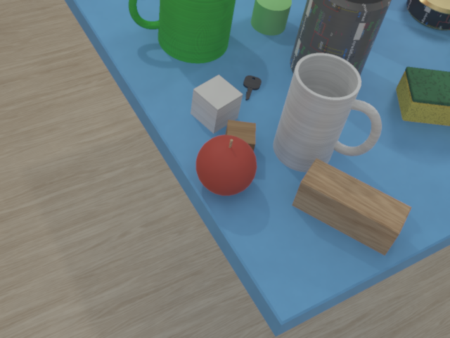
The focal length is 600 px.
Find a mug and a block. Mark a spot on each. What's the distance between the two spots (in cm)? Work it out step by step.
Mug: pixel (320, 115), depth ≈ 56.9 cm
Block: pixel (351, 206), depth ≈ 56.4 cm
Offset in the image plane ≈ 9.2 cm
Depth offset = 56.9 − 56.4 = 0.5 cm
Distance = √(offset in the image plane² + depth offset²) = √(9.2² + 0.5²) = 9.2 cm
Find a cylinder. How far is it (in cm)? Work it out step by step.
Pixel: (270, 16)
Edge pixels: (251, 17), (287, 17)
Apparent span = 287 − 251 = 36 px
True span ≈ 4.7 cm
Depth = focal length × true span ÷ apparent span = 600 × 4.7 ÷ 36 = 78.3 cm
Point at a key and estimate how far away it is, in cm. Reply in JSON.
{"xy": [251, 84], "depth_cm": 70.6}
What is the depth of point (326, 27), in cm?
64.5
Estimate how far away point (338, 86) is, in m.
0.612
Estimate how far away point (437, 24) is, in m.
0.817
